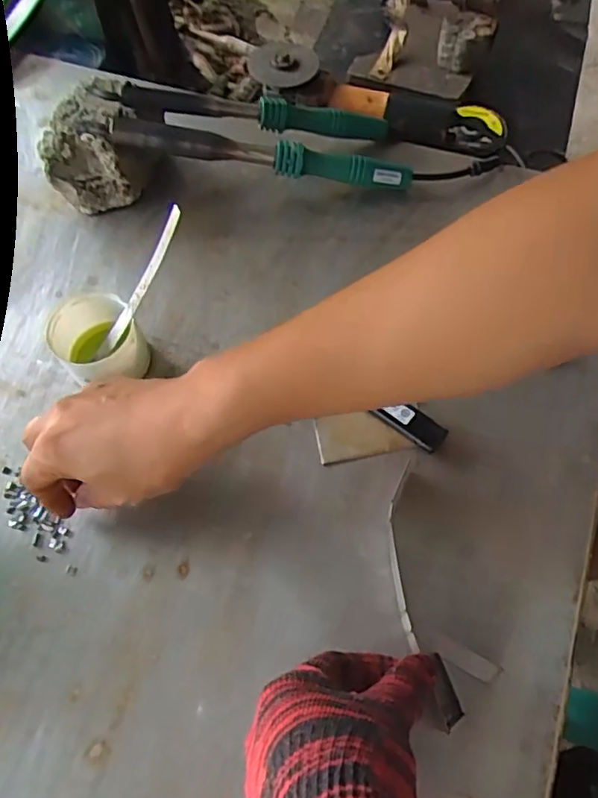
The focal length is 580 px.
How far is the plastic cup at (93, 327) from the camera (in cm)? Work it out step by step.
Opposite edges: (46, 344), (149, 344)
Actual span ≈ 8.0 cm
Span in pixels = 149 - 46 = 103 px
Depth = focal length × actual span / span in pixels = 580 × 8.0 / 103 = 45.0 cm
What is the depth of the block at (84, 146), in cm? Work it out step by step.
Opposite edges: (92, 78), (91, 215)
Actual span ≈ 12.8 cm
Span in pixels = √((92 - 91)² + (215 - 78)²) = 137 px
Depth = focal length × actual span / span in pixels = 580 × 12.8 / 137 = 54.2 cm
